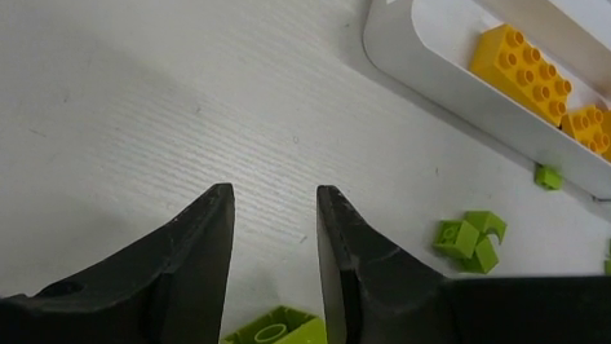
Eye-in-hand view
**Which way is the tiny green brick at column 457, row 237, left or right of the gripper jaws?**
right

**Am I, at my fingertips, closer than 4.9 inches to the tiny lime-green plastic brick at column 486, row 223?**
no

